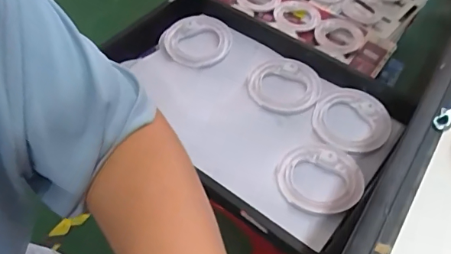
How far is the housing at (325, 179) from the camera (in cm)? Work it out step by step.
Opposite edges: (276, 177), (363, 178)
Physical span ≈ 13.7 cm
Apparent span = √((363 − 276)² + (178 − 177)²) = 87 px
Focal length ≈ 440 px
Distance = focal length × physical span ÷ apparent span = 440 × 13.7 ÷ 87 = 69.3 cm
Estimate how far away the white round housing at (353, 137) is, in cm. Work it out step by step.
Opposite edges: (311, 121), (391, 121)
Physical span ≈ 13.9 cm
Apparent span = 391 − 311 = 80 px
Distance = focal length × physical span ÷ apparent span = 440 × 13.9 ÷ 80 = 76.5 cm
